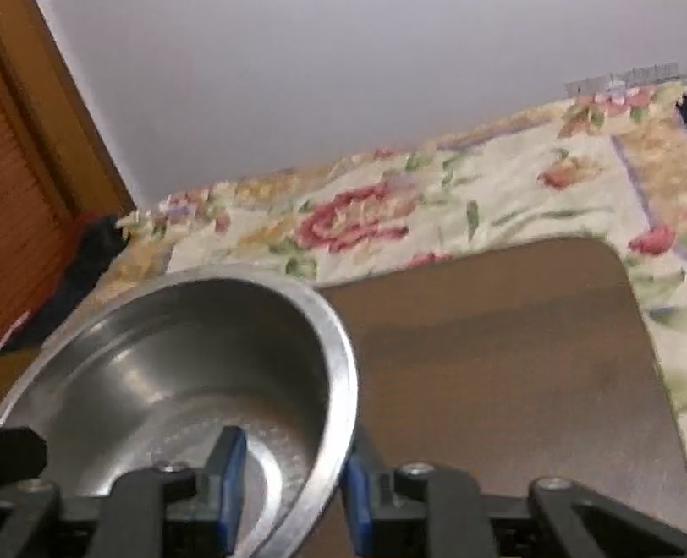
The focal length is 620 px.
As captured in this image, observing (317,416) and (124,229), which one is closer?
(317,416)

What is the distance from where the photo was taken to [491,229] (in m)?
1.048

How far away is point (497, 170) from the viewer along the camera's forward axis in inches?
48.46

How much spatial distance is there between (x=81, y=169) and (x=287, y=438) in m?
2.384

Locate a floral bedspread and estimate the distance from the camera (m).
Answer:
(546, 195), 1.072 m

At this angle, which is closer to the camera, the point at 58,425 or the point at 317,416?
the point at 317,416

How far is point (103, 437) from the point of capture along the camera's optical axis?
0.194 meters

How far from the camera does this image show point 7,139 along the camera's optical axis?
133.8cm

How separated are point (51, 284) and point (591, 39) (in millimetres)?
1841

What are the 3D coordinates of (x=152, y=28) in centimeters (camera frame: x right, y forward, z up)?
(-71.1, 217.6, 96.1)

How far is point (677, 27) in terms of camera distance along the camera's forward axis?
5.939ft

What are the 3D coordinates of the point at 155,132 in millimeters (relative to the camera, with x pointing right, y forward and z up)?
(-754, 2416, 599)

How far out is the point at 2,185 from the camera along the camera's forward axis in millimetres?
1306

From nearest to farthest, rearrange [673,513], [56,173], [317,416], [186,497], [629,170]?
[186,497] → [317,416] → [673,513] → [629,170] → [56,173]

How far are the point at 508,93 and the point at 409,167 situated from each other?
0.900m

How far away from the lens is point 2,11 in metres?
1.955

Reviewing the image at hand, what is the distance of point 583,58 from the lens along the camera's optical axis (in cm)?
195.7

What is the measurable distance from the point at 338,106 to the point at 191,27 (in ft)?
2.046
